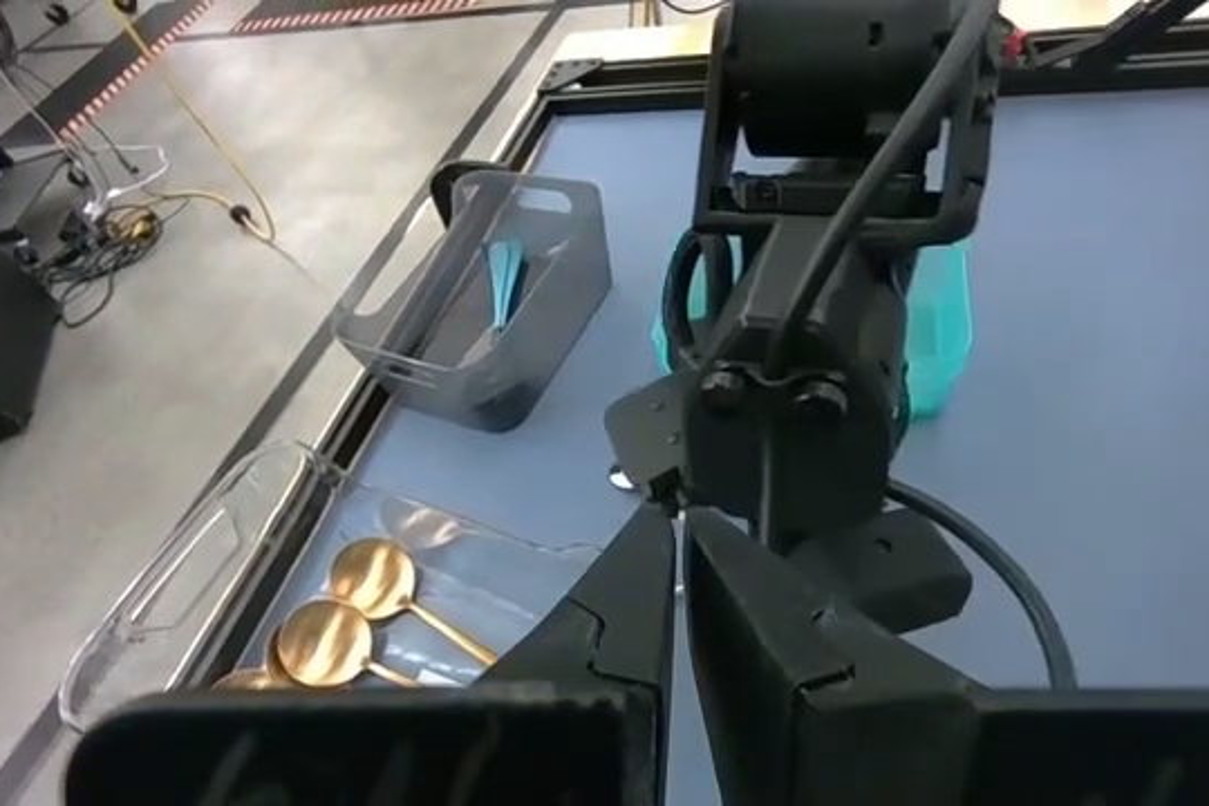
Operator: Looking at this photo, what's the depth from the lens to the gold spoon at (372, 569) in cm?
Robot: Roughly 45.0 cm
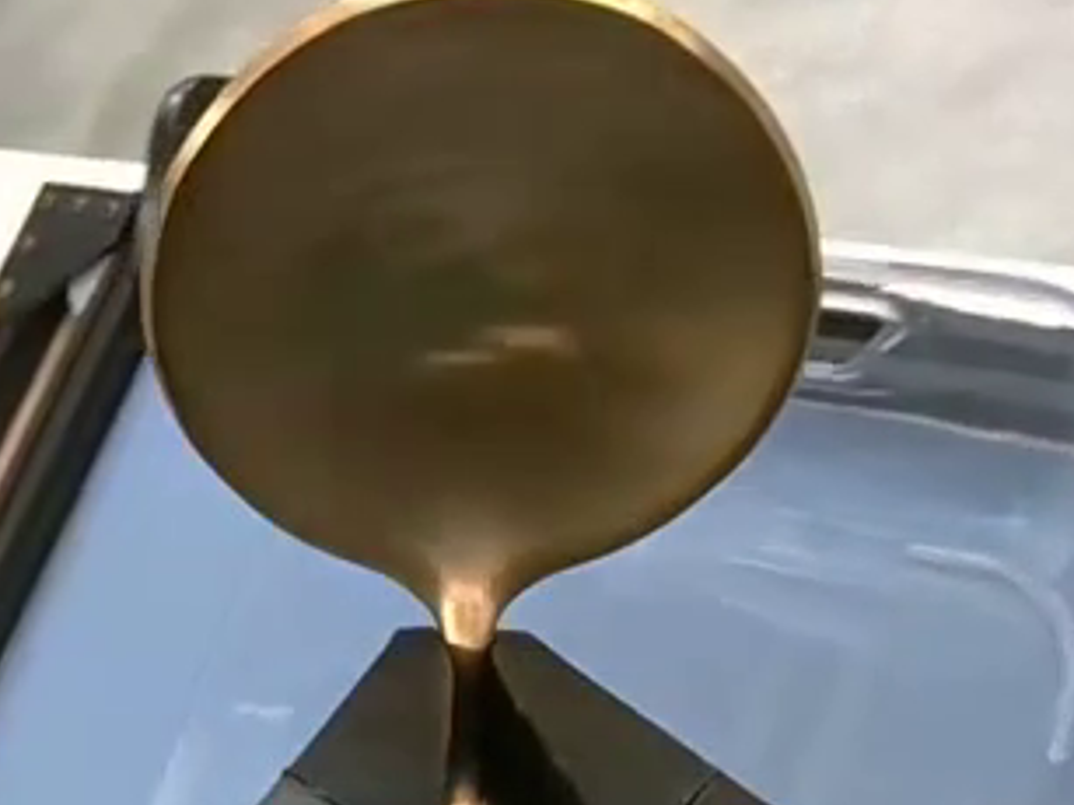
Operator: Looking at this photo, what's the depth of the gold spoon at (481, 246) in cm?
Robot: Roughly 10.5 cm
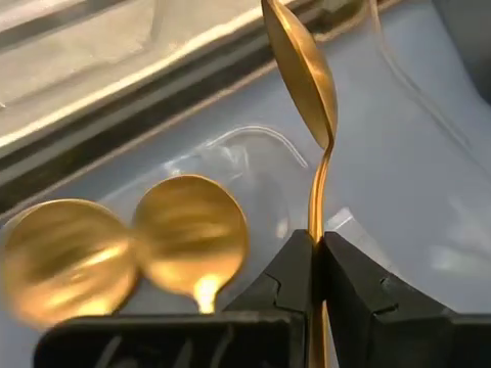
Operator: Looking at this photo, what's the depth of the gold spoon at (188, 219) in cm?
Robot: Roughly 14.2 cm
